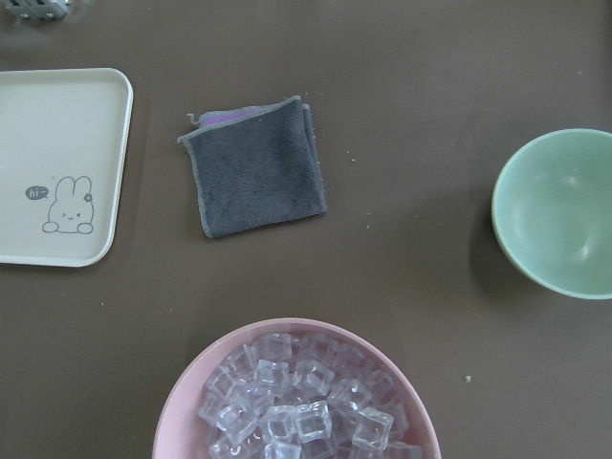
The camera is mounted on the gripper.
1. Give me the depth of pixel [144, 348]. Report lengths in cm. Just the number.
43.2
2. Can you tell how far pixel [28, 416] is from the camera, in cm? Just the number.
43.6
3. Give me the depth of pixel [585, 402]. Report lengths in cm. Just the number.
36.1
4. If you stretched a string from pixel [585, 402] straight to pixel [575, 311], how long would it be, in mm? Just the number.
73
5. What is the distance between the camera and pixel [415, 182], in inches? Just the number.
16.5
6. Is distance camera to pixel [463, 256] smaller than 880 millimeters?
yes
